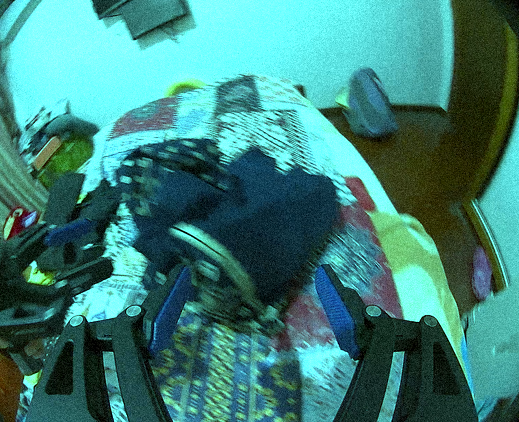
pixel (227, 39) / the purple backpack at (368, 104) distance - 0.940 metres.
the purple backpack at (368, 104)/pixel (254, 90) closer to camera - Pixel (254, 90).
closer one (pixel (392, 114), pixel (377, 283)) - Pixel (377, 283).
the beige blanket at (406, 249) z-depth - 0.233 metres.
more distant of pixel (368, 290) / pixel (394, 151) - Pixel (394, 151).
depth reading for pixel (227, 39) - 0.977 metres.
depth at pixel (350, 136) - 1.211 metres.
